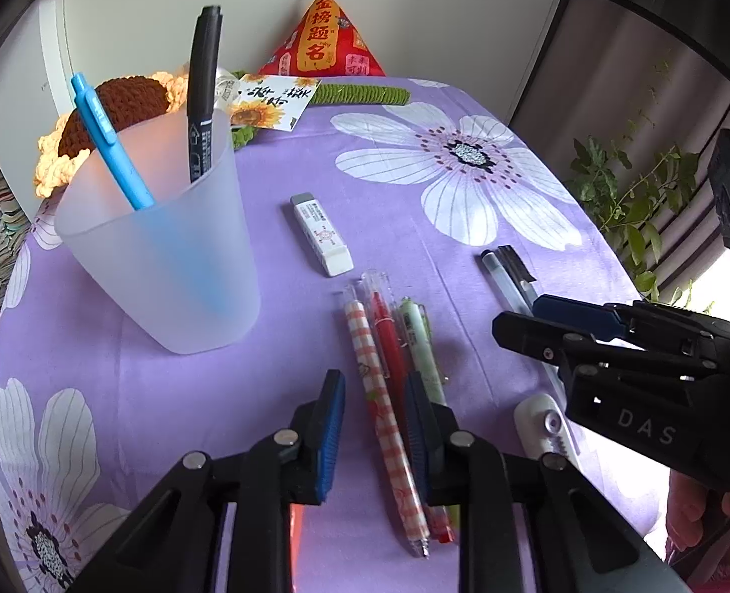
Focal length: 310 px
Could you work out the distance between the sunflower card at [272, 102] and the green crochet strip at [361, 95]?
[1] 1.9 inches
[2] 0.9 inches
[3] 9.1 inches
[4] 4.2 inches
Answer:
4
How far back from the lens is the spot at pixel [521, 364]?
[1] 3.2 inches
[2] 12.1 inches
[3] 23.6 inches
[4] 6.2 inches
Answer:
4
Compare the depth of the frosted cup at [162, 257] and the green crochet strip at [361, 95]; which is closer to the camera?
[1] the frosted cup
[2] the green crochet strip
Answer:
1
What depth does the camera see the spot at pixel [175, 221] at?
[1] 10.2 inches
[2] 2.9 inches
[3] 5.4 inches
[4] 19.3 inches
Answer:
2
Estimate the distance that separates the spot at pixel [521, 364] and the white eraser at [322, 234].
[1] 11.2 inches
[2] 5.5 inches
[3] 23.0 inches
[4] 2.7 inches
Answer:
2
